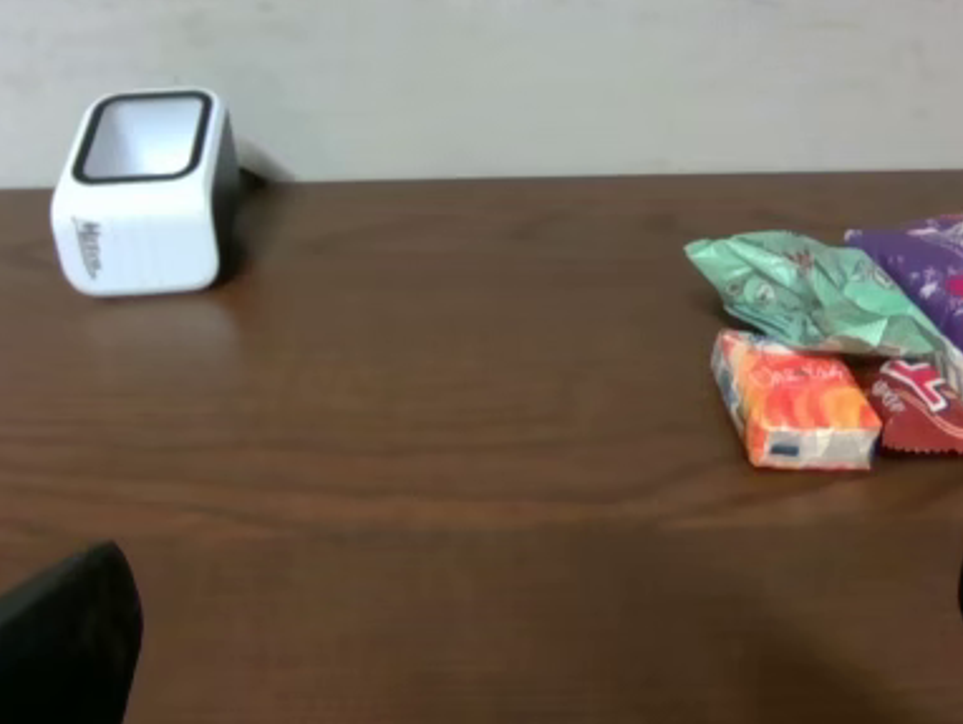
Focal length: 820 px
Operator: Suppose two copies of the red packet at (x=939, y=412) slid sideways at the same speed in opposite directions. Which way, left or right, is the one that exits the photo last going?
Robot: left
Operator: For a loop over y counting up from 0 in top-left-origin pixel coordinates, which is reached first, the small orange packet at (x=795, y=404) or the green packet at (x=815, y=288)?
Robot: the green packet
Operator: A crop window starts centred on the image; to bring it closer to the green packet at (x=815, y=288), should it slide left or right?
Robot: right
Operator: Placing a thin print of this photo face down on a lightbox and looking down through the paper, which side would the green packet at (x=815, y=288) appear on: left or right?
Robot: left
